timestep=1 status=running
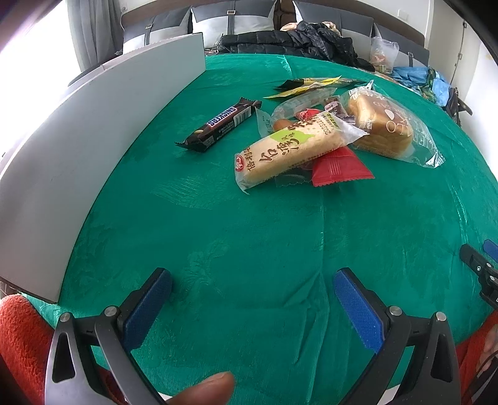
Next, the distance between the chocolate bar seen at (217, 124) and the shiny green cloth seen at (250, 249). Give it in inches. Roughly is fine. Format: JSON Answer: {"estimate_in": 5}
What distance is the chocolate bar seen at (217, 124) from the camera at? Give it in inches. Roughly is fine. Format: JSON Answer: {"estimate_in": 6}
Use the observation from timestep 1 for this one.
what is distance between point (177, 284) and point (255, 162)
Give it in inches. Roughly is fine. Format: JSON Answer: {"estimate_in": 4}
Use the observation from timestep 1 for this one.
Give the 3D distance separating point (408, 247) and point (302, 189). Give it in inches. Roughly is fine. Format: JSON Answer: {"estimate_in": 4}
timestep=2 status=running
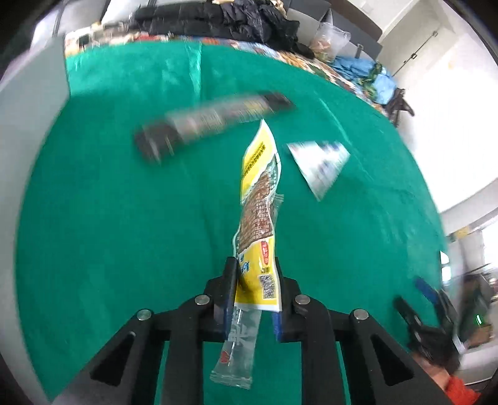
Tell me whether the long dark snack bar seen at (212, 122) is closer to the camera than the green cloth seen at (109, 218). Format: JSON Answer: {"estimate": false}
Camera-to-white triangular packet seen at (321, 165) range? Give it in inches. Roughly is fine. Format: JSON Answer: {"estimate_in": 7}
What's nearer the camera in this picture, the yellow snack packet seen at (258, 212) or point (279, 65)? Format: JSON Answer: {"estimate": "yellow snack packet seen at (258, 212)"}
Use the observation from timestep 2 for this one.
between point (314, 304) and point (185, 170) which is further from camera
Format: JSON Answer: {"estimate": "point (185, 170)"}
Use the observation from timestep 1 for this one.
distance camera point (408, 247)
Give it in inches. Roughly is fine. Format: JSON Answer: {"estimate_in": 4}
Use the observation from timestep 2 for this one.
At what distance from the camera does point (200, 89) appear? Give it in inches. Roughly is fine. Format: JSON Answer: {"estimate_in": 8}
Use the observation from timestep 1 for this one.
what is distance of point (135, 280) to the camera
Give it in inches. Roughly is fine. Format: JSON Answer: {"estimate_in": 4}
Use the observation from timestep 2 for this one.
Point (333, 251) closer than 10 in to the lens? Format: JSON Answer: {"estimate": true}
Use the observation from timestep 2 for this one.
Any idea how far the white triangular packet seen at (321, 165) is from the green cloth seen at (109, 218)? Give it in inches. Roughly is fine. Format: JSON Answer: {"estimate_in": 8}
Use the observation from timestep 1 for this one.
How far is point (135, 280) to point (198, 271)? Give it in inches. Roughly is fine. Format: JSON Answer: {"estimate_in": 2}
